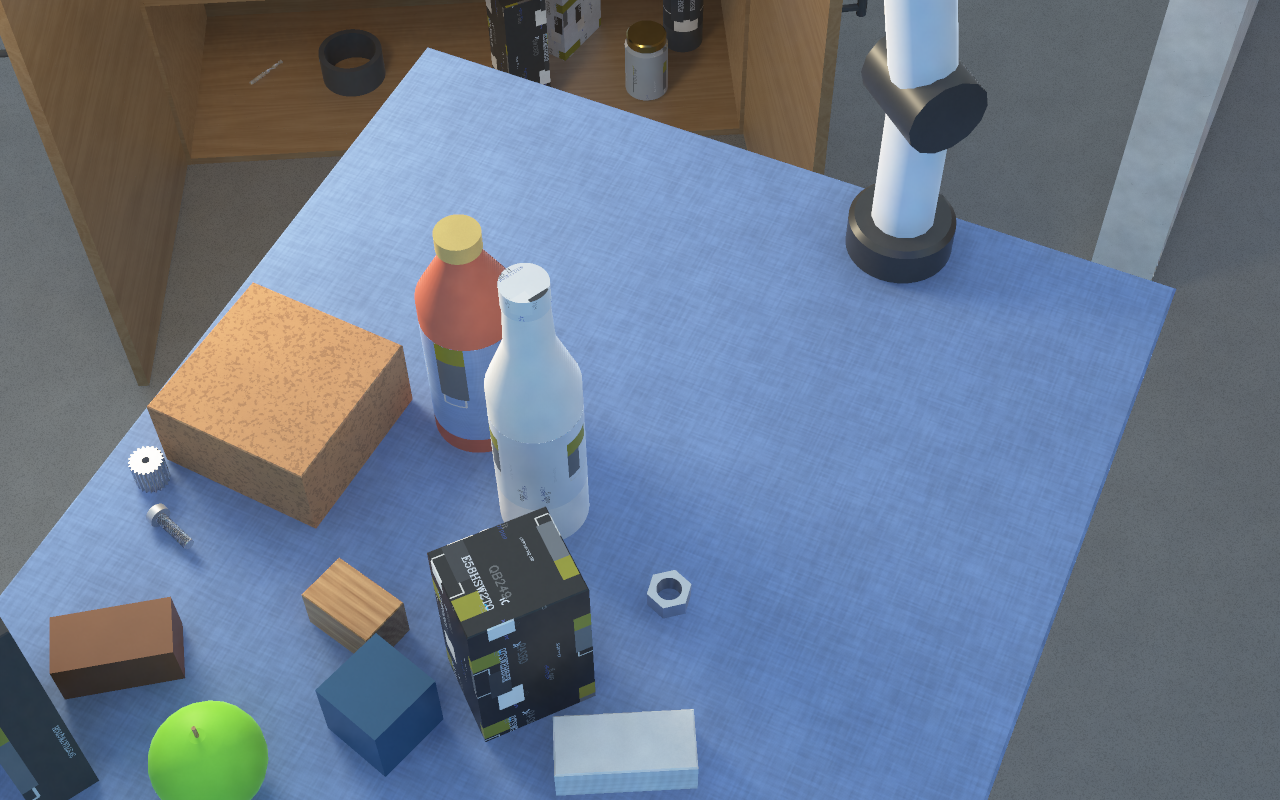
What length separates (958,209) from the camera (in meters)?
2.470

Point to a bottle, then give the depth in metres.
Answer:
(460, 330), 1.104 metres

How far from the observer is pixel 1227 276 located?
94.19 inches

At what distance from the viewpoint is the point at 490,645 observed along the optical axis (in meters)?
0.993

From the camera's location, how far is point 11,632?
3.708 ft

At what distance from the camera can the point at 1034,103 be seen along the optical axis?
259.4 cm

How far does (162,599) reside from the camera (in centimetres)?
110.4

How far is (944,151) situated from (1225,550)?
1.099 m

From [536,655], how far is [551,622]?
3.2 centimetres

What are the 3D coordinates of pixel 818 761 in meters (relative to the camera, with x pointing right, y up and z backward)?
(0.109, -0.220, -1.072)

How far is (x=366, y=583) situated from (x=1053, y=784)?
110.1cm

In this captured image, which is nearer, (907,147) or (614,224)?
(907,147)

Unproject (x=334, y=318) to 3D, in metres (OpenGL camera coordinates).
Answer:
(-0.209, 0.056, -1.203)

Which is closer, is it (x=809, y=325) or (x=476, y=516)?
(x=476, y=516)

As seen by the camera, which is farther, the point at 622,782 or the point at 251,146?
the point at 251,146

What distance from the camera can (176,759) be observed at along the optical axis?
1011 millimetres

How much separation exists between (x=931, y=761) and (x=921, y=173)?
1.338 feet

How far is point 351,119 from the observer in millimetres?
2569
